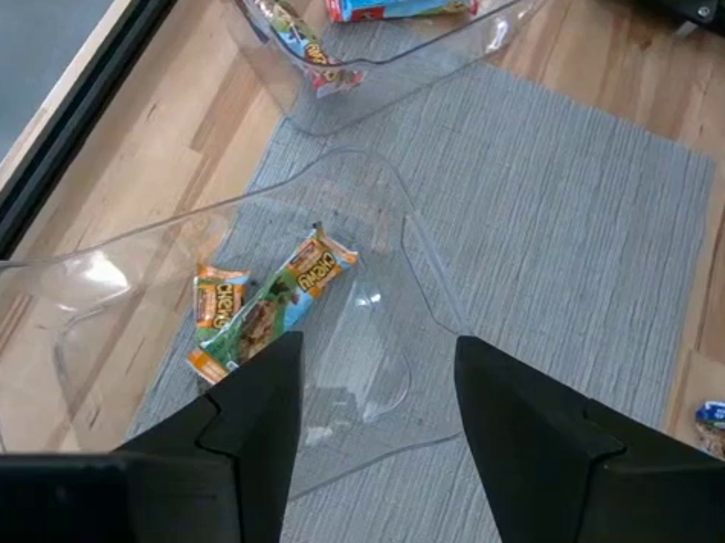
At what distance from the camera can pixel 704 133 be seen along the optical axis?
45.8 centimetres

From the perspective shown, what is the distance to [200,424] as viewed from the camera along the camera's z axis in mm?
65

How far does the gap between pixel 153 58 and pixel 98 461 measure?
17.20 inches

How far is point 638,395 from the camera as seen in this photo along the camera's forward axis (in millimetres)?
392

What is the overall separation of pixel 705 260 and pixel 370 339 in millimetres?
297

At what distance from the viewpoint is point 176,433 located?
63mm

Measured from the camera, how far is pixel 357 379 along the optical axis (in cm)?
37.2

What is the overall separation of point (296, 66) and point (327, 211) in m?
0.112

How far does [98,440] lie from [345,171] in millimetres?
267

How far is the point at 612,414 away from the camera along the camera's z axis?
0.071 meters

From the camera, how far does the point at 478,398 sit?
92 mm

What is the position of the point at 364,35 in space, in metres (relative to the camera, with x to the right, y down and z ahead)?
(0.001, -0.202, 0.423)

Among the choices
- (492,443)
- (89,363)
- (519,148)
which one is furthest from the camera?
(519,148)

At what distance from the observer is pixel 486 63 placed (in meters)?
0.439

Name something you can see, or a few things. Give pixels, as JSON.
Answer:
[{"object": "clear bin", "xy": [157, 285]}]

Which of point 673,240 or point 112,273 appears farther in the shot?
point 673,240

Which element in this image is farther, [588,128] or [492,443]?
[588,128]

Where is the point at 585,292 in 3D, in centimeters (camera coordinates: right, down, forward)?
(17.9, 1.7, 40.3)
